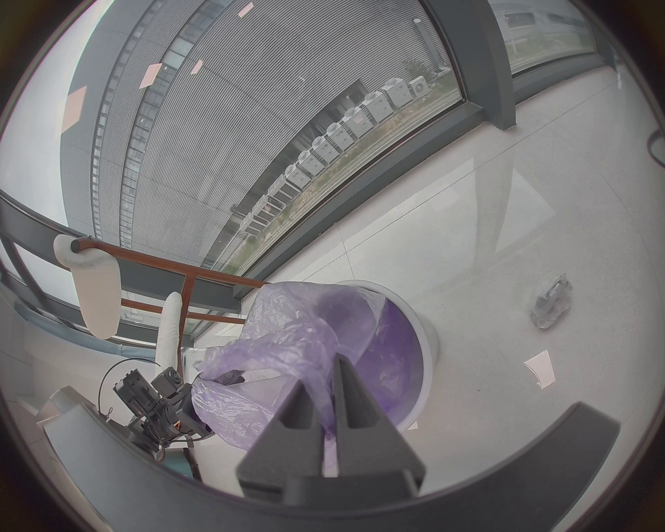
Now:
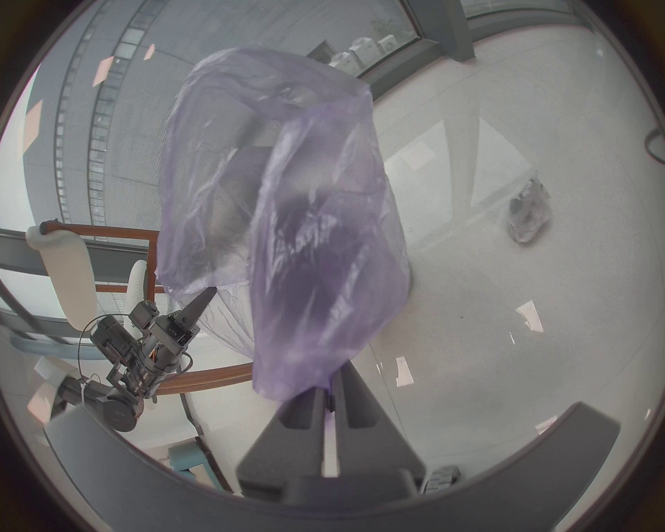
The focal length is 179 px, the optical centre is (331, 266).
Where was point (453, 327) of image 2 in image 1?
[469, 399]
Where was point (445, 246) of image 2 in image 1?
[471, 325]
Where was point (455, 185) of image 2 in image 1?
[486, 268]
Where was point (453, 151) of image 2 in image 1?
[487, 233]
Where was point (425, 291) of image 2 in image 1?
[448, 365]
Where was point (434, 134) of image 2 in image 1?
[470, 213]
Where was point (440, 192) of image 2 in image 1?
[471, 274]
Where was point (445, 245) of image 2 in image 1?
[471, 325]
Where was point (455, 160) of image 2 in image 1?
[488, 242]
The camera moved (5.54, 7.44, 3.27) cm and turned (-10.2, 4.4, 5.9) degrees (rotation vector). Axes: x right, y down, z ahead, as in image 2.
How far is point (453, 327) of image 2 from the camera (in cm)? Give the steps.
Match in image 1: (469, 399)
Lens distortion: too large to triangulate
Estimated depth ≈ 28.2 cm
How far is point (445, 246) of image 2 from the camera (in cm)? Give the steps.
Match in image 1: (471, 325)
Lens distortion: too large to triangulate
Estimated depth ≈ 30.3 cm
